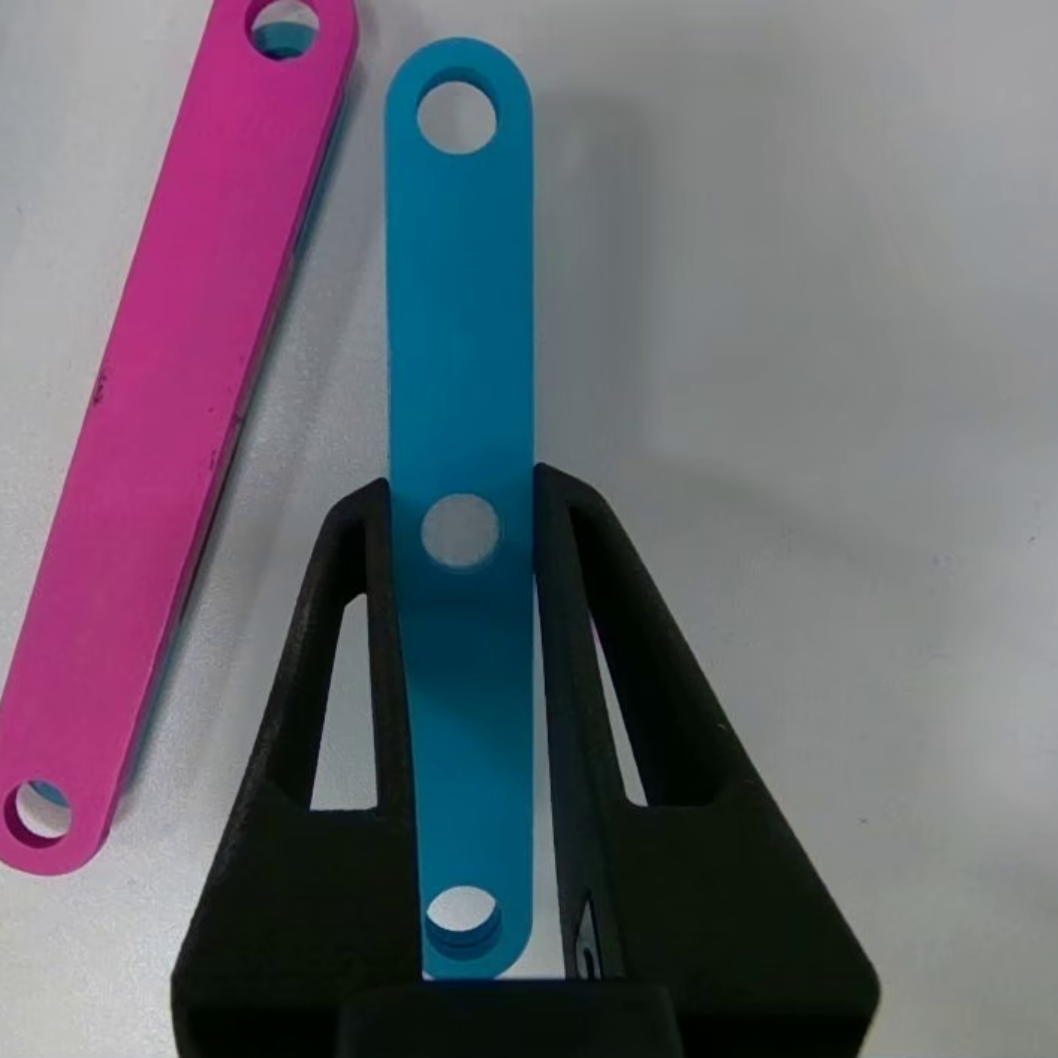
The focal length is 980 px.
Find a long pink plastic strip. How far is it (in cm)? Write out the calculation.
Location: (262, 102)
Edges: (24, 870), (275, 60)
Span in pixels = sqrt((275 - 24)^2 + (870 - 60)^2) = 848 px
True span ≈ 11.6 cm
Distance from the camera = focal length * true span / span in pixels = 980 * 11.6 / 848 = 13.4 cm
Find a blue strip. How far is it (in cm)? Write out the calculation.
Location: (455, 196)
Edges: (394, 509), (530, 508)
Span in pixels = sqrt((530 - 394)^2 + (509 - 508)^2) = 136 px
True span ≈ 1.8 cm
Distance from the camera = focal length * true span / span in pixels = 980 * 1.8 / 136 = 13.0 cm
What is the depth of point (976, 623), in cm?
13.8
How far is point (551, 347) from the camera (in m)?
0.139
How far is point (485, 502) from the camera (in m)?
0.126
